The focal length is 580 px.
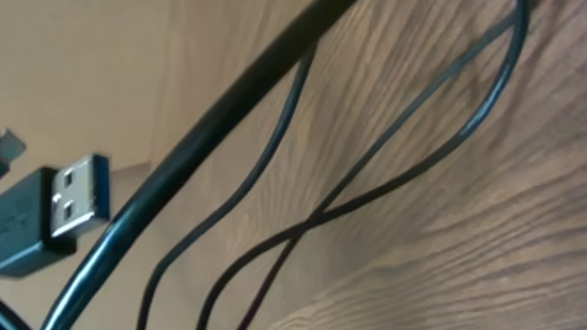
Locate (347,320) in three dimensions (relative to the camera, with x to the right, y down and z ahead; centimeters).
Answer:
(4.2, 13.0, 49.8)

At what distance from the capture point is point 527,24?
0.256 meters

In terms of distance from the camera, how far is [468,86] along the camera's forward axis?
297 mm

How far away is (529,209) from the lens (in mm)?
287

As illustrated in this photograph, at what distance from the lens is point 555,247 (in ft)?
0.920

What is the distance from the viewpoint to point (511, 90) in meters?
0.275

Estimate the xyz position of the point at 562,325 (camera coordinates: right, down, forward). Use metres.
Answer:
(0.122, 0.074, 0.291)

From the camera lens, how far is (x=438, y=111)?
12.66 inches

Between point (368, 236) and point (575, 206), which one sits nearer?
point (575, 206)

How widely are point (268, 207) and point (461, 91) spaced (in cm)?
31.3

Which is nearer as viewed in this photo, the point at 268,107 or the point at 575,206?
the point at 575,206

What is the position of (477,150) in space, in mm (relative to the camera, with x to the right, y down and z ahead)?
(89, -7, 305)

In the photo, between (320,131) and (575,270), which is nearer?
(575,270)

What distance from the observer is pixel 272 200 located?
57.0 centimetres

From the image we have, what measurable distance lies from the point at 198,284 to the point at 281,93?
60.5cm

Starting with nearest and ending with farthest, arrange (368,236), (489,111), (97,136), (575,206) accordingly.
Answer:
(575,206) → (489,111) → (368,236) → (97,136)

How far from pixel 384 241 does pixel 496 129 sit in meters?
0.141

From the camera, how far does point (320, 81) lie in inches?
16.57

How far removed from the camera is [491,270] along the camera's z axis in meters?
0.323

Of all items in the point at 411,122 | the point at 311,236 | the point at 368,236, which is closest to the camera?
the point at 411,122

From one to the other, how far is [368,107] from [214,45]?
260mm

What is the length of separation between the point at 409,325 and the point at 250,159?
0.810 ft

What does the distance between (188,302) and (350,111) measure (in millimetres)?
776
